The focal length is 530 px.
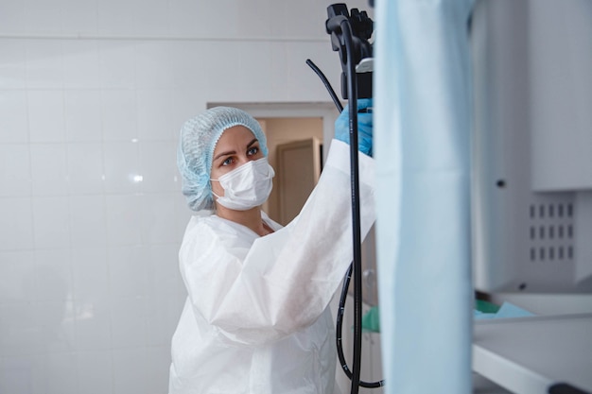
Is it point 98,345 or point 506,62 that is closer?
point 506,62

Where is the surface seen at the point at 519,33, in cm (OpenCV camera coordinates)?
(21, -15, 49)

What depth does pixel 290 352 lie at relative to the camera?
48.9 inches

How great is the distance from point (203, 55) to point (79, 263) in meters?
1.12

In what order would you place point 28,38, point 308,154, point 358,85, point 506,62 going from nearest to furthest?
point 506,62, point 358,85, point 28,38, point 308,154

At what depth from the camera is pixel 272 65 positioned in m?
2.54

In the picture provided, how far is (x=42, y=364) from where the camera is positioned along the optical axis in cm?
240

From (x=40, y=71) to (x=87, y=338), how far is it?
124 cm

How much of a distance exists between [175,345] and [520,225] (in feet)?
3.74

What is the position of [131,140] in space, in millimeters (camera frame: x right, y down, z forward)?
(-760, -263, 2439)

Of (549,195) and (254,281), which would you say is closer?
(549,195)

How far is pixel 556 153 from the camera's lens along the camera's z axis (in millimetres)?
488

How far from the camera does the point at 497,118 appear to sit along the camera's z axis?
19.1 inches

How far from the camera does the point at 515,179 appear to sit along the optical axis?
486 mm

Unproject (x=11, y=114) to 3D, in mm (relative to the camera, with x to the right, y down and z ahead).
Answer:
(-1277, -370, 2365)

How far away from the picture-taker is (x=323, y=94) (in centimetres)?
261

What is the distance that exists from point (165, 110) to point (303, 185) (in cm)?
114

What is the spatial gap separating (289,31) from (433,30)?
2176mm

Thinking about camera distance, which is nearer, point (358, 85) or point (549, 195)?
point (549, 195)

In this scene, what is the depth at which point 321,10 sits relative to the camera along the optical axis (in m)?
2.60

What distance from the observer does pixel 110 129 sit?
7.95 ft

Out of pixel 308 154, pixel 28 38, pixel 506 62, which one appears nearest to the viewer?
pixel 506 62

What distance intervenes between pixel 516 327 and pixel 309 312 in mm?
447
